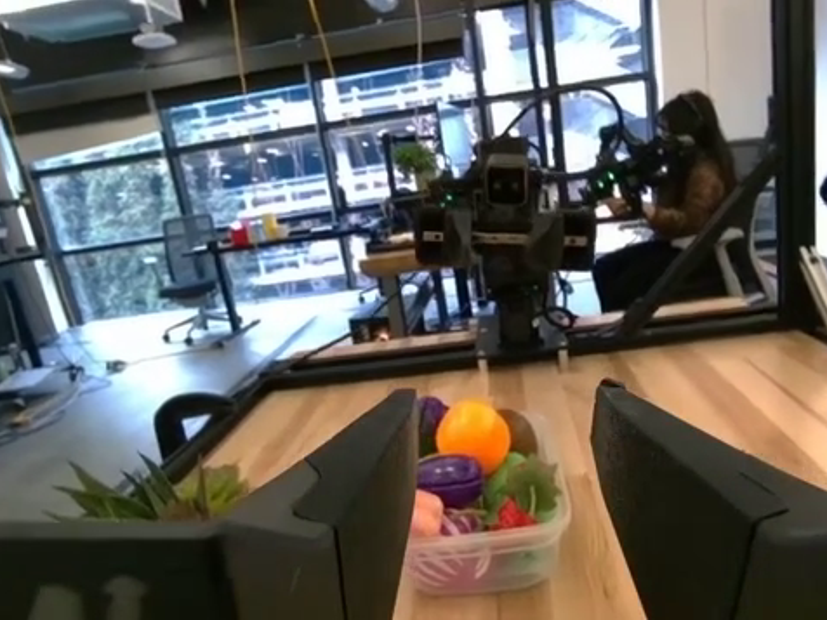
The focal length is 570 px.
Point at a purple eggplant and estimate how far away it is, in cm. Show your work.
Location: (449, 474)
Edges: (449, 455), (449, 507)
Size in the image = 507 - 455 = 52 px
Real size ~ 3.4 cm
Distance = focal length * real size / size in the image = 570 * 3.4 / 52 = 37.3 cm
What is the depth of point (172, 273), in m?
4.538
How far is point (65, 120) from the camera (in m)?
4.458
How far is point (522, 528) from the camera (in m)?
0.337
